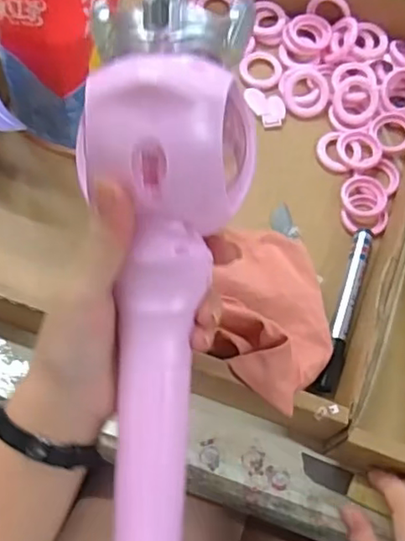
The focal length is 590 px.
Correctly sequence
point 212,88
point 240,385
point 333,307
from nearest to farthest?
point 212,88 → point 240,385 → point 333,307

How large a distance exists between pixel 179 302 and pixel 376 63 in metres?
0.37

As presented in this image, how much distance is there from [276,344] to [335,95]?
0.27 metres

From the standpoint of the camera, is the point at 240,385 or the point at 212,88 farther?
the point at 240,385

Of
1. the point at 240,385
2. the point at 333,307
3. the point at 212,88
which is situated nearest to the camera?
the point at 212,88

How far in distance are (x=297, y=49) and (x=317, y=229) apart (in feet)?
0.57

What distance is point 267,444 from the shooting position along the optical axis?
0.42 meters

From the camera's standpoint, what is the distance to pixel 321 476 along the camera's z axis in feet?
1.34

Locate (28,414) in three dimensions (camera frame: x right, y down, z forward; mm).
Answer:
(-90, 74, 291)

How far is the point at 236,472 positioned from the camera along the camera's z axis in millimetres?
406

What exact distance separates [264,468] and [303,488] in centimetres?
3.1

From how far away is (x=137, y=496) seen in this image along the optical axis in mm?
290

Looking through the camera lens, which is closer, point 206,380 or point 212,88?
point 212,88

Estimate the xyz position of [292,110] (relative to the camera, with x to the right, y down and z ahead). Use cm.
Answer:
(7.5, -12.9, 54.8)

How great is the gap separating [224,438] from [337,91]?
316 mm

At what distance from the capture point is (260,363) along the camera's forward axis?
0.37 metres

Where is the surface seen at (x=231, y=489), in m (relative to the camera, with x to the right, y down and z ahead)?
(0.021, 0.157, 0.401)

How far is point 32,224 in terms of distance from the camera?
47.9 cm

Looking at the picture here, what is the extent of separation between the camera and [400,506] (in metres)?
0.35

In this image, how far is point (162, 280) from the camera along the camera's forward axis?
0.29m

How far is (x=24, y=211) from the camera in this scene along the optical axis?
483 millimetres

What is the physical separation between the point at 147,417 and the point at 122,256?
0.08 meters
